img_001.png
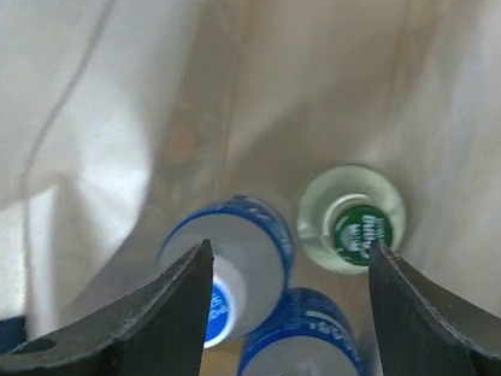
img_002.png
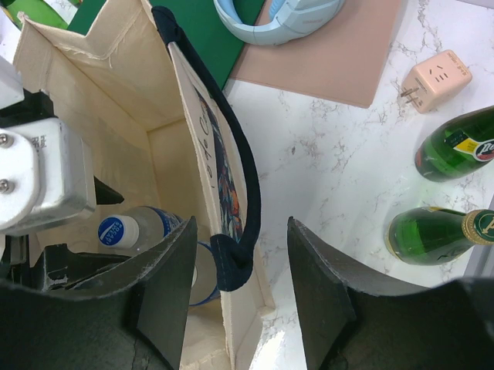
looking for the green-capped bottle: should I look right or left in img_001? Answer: Right.
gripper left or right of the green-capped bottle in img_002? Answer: Left.
